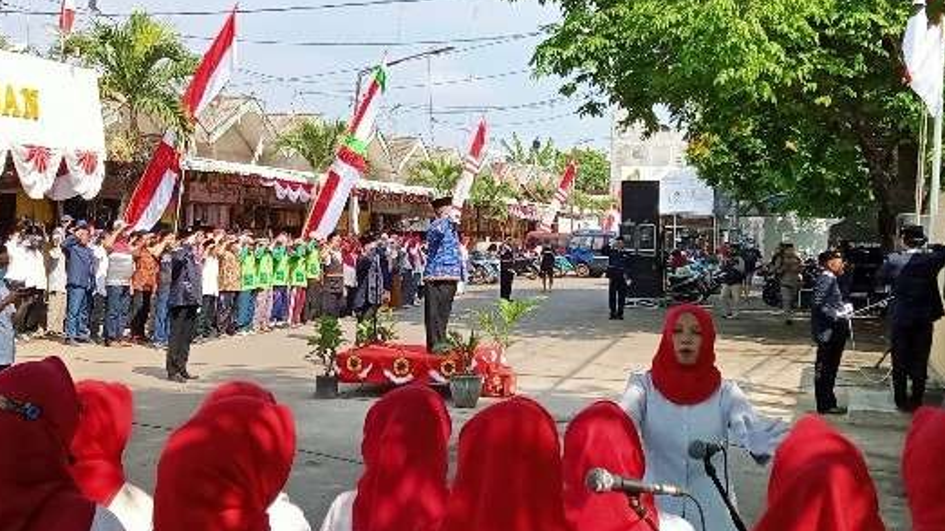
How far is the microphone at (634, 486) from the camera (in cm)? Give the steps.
Edge pixels: (584, 483), (682, 489)
Actual size parallel to the image plane ≈ 23.0 cm
Size in pixels = √((682 − 584)² + (489 − 483)²) = 98 px
Focal length ≈ 1390 px
Depth = focal length × actual size ÷ size in pixels = 1390 × 23.0 ÷ 98 = 326.2 cm
